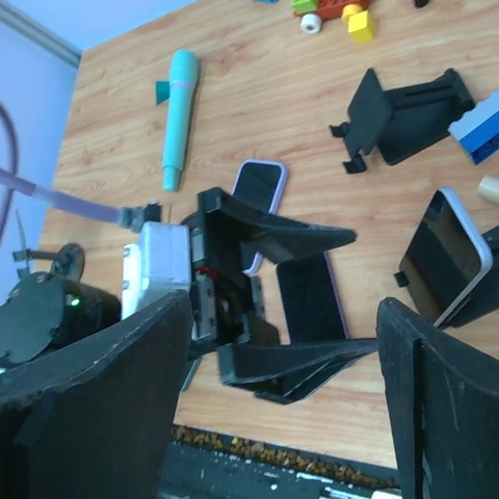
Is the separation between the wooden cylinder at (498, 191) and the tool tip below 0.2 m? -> nope
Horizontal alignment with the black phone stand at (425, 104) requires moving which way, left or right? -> right
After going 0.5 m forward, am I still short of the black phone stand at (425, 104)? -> nope
